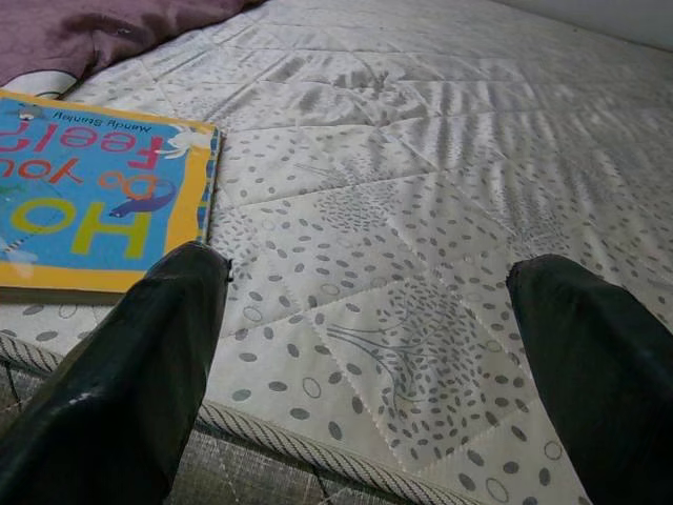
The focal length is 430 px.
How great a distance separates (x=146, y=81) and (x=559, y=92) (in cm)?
61.3

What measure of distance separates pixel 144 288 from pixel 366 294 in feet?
0.655

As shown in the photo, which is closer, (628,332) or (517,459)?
(628,332)

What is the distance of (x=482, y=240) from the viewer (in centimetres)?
33.2

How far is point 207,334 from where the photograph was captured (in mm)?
86

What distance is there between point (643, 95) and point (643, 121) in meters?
0.170

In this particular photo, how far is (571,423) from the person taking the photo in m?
0.078

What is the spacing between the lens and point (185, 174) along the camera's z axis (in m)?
0.306

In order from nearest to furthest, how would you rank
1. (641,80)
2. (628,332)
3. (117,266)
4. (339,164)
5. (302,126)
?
(628,332) → (117,266) → (339,164) → (302,126) → (641,80)

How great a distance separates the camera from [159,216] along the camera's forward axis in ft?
0.885

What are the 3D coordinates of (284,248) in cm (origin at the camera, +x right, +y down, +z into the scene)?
(-3.6, 0.0, 27.7)

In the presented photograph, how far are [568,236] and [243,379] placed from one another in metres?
0.300

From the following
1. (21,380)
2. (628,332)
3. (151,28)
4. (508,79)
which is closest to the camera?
(628,332)

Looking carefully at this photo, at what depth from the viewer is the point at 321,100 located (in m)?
0.455

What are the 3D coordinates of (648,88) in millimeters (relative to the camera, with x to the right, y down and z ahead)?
(605, -314, 832)

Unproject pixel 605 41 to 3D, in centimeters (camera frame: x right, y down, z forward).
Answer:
(67.9, -53.0, 108.4)

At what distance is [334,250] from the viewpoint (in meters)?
0.285

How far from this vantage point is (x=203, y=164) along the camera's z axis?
31.9cm

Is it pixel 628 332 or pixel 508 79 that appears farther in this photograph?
pixel 508 79

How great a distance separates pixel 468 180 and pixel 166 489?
14.73 inches

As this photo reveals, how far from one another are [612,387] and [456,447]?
0.156 meters

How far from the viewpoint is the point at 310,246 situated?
28.3 centimetres

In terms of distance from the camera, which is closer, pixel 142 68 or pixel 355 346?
pixel 355 346
